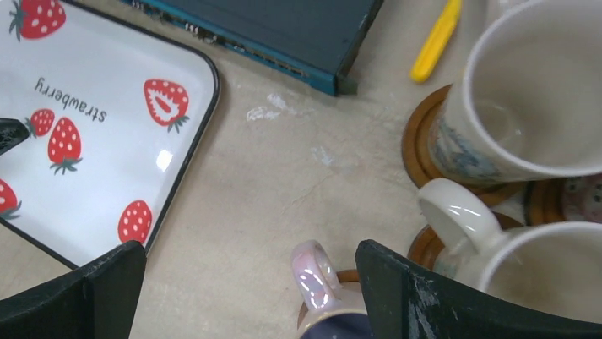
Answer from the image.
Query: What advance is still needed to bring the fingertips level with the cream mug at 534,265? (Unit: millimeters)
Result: Estimated 56mm.
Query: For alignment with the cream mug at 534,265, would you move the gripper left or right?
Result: Going by the photo, right.
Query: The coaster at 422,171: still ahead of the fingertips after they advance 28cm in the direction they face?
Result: nope
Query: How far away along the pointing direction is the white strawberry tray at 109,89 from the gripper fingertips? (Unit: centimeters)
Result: 27.8cm along the approach axis.
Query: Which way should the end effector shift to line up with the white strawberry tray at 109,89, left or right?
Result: left
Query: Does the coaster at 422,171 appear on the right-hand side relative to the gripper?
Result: yep
